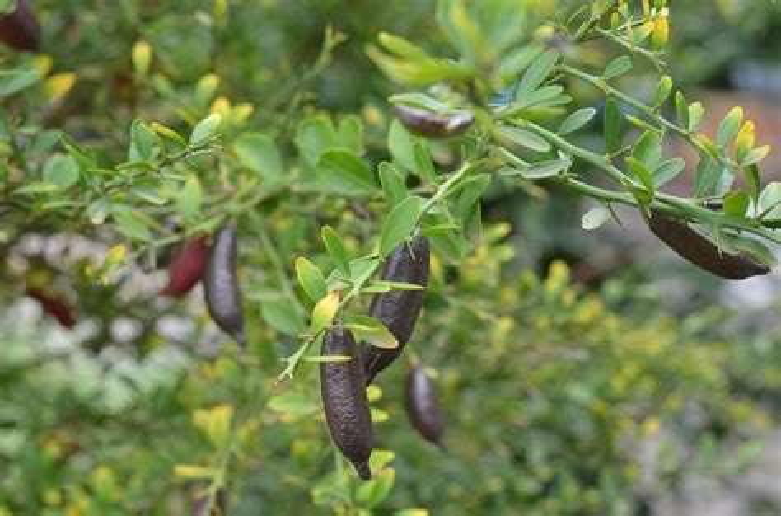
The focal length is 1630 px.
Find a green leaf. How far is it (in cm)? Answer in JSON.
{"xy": [389, 287], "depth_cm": 68.0}
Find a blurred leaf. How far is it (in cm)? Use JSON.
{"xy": [346, 173], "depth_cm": 84.0}
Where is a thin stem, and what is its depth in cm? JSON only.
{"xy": [369, 274], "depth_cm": 70.1}
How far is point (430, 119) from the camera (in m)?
0.614
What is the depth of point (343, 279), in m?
0.710
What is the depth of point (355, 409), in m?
0.675
